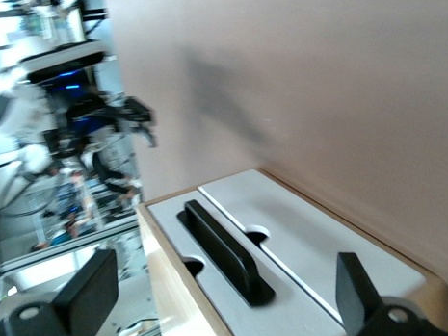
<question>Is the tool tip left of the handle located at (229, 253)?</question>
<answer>no</answer>
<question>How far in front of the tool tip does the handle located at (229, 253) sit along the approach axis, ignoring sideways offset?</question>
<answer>21.1 centimeters</answer>
